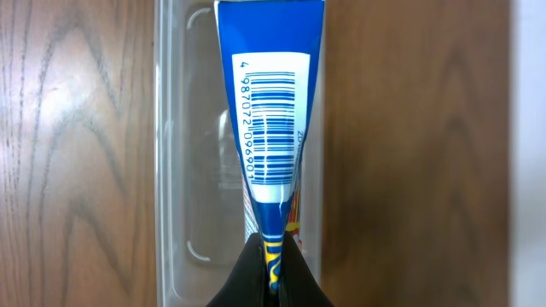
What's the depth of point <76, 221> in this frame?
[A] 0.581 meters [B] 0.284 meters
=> [B] 0.284 meters
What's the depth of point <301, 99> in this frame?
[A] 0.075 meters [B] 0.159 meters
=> [A] 0.075 meters
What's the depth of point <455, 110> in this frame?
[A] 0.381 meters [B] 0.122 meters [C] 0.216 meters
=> [A] 0.381 meters
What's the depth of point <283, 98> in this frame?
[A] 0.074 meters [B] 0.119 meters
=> [A] 0.074 meters
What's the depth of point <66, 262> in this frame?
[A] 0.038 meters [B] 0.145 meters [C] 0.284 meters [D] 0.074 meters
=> [C] 0.284 meters
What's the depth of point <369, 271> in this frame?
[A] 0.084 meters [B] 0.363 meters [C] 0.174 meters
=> [B] 0.363 meters
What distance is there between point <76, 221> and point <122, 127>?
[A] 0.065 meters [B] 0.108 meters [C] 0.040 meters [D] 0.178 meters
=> [B] 0.108 meters
